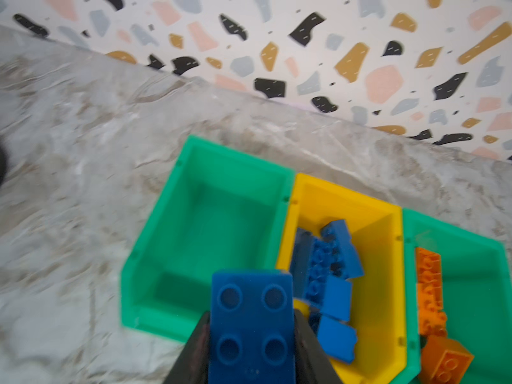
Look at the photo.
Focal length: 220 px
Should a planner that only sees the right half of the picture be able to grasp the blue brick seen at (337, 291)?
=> Yes.
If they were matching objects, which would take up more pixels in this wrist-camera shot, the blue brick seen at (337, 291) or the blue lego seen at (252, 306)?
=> The blue lego.
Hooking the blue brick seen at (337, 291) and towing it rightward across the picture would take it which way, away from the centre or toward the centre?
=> Away from the centre.
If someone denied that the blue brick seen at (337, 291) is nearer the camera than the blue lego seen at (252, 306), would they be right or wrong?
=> Right.
